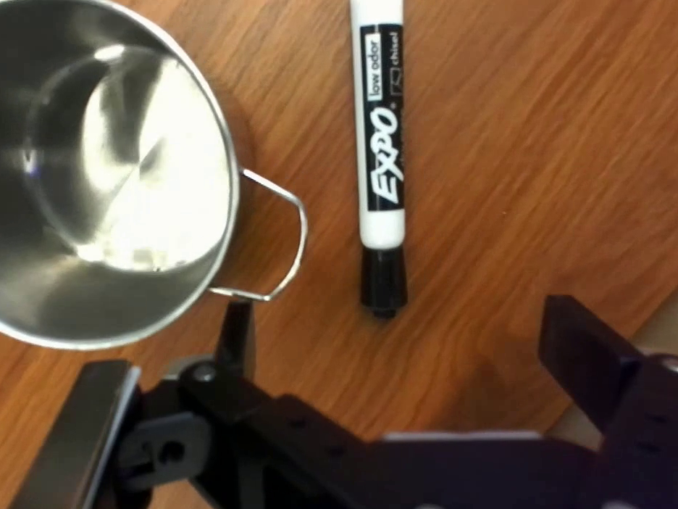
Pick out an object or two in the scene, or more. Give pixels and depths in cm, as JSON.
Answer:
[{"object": "marker", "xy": [382, 153], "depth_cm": 19.3}]

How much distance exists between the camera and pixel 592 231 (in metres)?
0.215

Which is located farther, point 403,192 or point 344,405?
point 344,405

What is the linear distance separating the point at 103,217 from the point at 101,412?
0.133 metres

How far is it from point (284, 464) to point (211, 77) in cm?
15.7

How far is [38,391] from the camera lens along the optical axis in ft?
0.725

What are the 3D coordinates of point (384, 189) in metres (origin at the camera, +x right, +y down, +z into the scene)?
(0.016, -0.024, 0.197)

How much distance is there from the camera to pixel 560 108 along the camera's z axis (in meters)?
0.205

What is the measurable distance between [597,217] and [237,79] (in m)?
0.149

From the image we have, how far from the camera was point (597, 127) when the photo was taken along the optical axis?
20.7 cm

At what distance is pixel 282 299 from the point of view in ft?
0.710

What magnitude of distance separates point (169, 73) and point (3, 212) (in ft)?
0.262

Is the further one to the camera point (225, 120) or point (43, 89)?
point (43, 89)

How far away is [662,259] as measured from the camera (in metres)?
0.217

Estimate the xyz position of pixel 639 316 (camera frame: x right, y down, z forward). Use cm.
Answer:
(12.0, 2.5, 22.1)

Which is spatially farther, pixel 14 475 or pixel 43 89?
pixel 14 475

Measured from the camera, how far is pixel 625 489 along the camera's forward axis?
0.251ft

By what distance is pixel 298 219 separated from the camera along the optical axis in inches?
8.31
